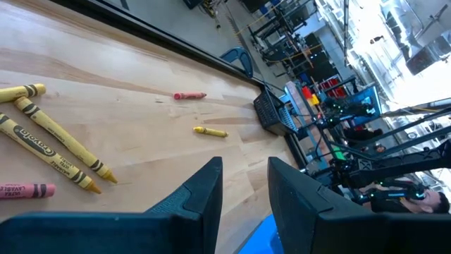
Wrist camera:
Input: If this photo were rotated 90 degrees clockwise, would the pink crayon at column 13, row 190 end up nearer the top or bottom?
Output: top
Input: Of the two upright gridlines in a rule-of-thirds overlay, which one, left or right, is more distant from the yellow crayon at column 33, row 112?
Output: right
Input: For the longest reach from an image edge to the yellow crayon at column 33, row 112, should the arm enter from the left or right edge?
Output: right
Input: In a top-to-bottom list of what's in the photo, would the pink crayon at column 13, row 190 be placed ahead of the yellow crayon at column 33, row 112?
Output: no
